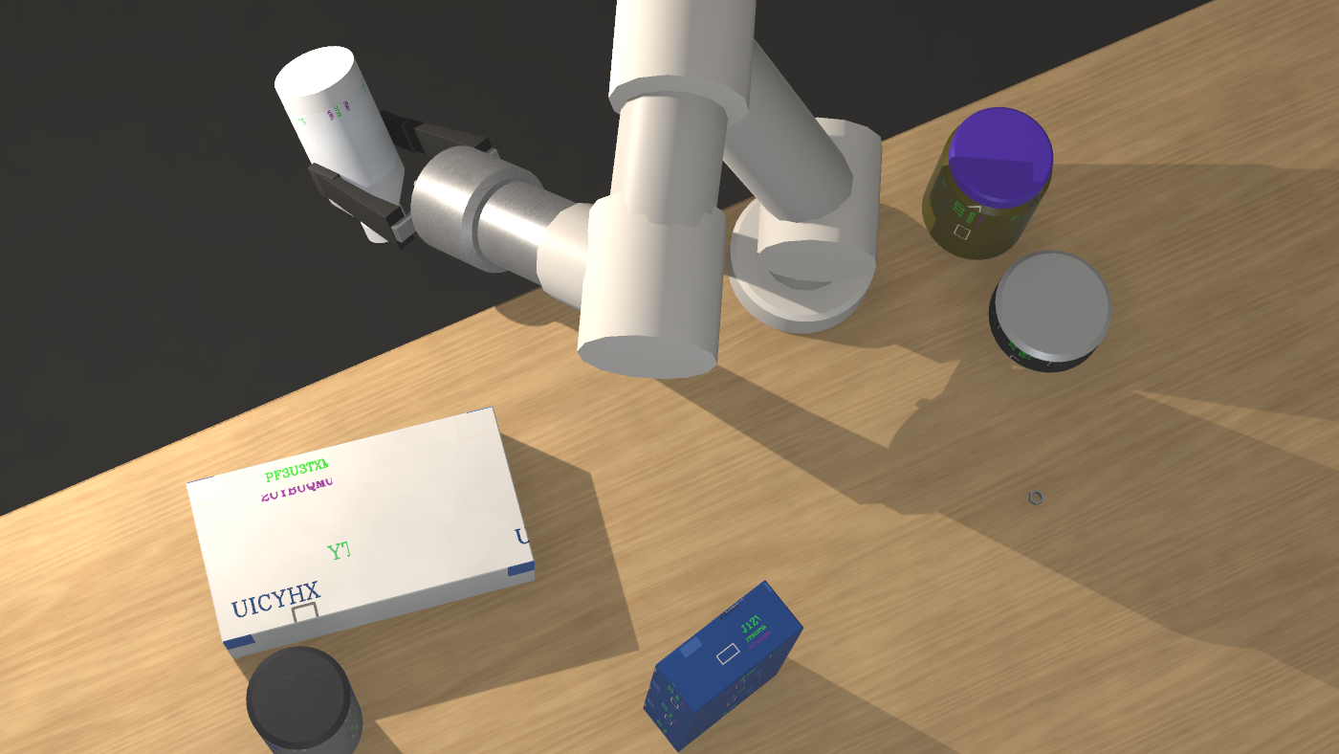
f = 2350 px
In this image, the depth of the bottle at 341,123 is roughly 1.5m.
Along the camera's viewing axis, the box at 721,665 is 1.5m out.
Judging by eye, the can at 1050,311 is 1.7m from the camera.
From the box at 721,665 to point 1002,286 it is 0.4m.
The estimated distance from the bottle at 341,123 to point 585,313 is 0.3m.
The Euclidean distance from the can at 1050,311 to point 464,248 measures 0.5m.
The scene depth at point 464,248 is 1.4m.
The z-distance from the camera to point 1002,286 is 1.7m.
